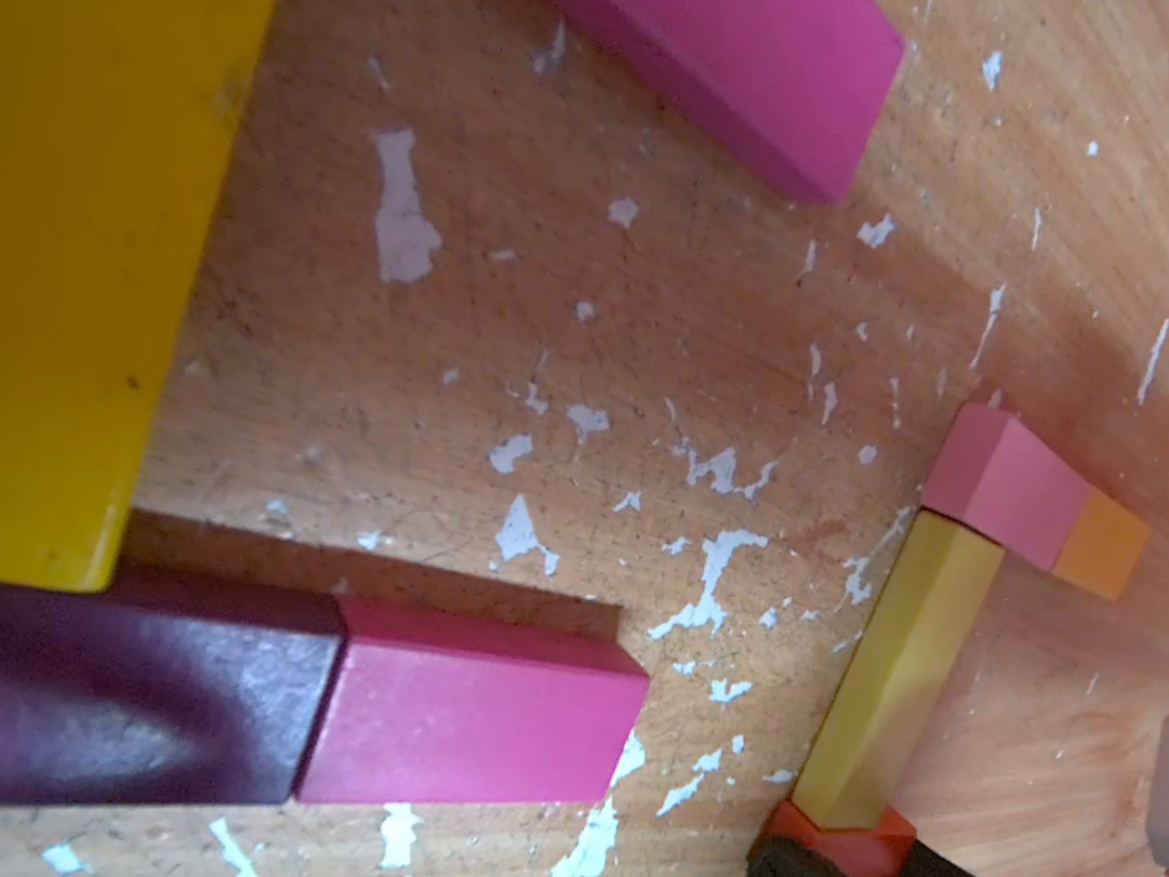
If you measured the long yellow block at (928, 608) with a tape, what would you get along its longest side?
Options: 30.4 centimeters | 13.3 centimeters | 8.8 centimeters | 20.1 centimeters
8.8 centimeters
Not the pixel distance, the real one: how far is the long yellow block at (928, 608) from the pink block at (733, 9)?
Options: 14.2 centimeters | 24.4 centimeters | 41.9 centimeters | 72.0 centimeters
14.2 centimeters
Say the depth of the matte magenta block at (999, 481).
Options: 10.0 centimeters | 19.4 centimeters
19.4 centimeters
